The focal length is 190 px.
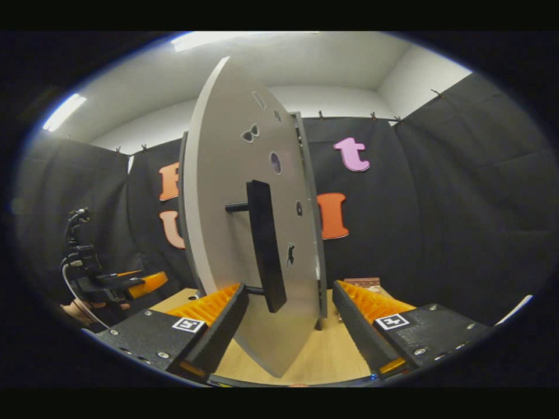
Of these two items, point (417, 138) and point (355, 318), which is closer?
point (355, 318)

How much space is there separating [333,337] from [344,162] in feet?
3.065

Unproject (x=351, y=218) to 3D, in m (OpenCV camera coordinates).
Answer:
(0.362, 0.050, 0.882)

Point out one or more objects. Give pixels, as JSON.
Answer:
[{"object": "pale grey cabinet door", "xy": [227, 221]}]

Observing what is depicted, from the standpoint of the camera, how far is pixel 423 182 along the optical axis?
0.806 metres

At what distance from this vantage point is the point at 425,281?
0.753m

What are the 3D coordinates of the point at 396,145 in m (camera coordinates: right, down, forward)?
(0.701, -0.444, 0.893)

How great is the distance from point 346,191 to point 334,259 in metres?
0.398

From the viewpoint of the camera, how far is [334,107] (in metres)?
1.558

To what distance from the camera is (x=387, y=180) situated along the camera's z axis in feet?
2.892

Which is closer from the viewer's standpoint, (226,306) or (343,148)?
(226,306)

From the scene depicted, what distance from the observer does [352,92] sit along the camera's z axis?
1603mm

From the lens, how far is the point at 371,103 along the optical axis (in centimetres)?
157.4

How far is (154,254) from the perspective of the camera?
95.7 centimetres

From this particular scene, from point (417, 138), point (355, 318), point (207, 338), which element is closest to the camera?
point (207, 338)

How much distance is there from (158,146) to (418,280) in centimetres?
199.4

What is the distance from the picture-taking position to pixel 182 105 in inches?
56.80

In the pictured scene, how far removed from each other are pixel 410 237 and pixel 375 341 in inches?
40.81
